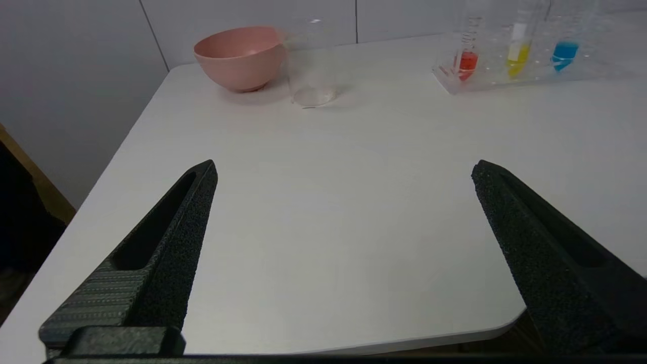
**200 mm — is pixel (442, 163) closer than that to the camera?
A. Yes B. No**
B.

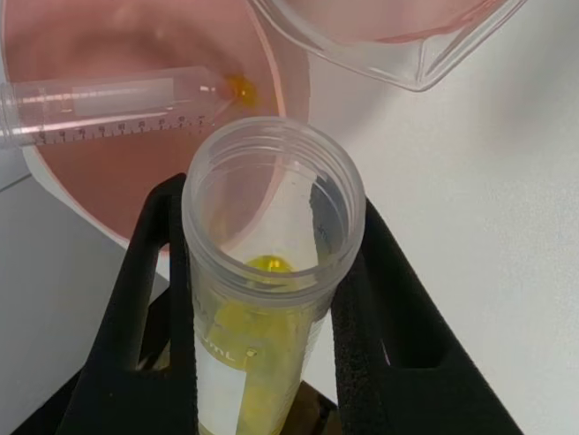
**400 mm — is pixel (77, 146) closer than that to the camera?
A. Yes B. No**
A.

